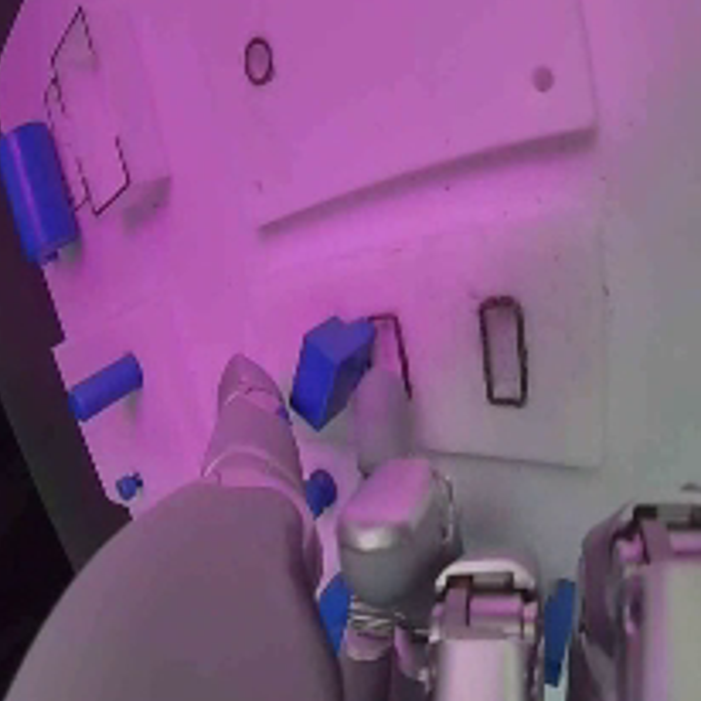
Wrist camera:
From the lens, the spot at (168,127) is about 17.9 cm away.
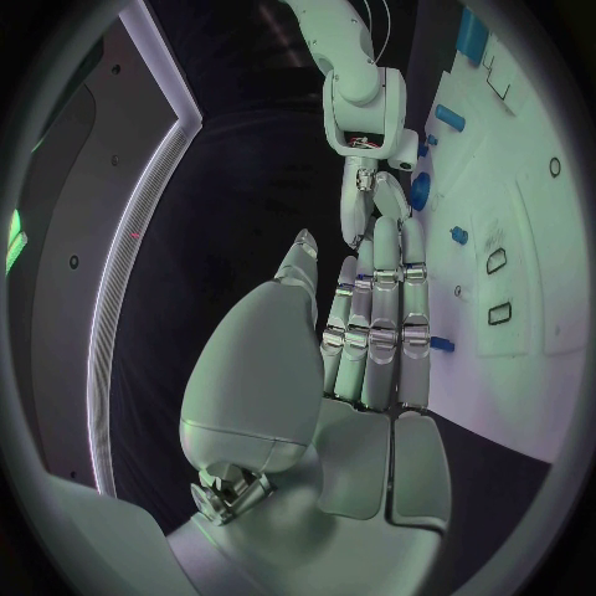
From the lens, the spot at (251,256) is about 70.5 cm away.
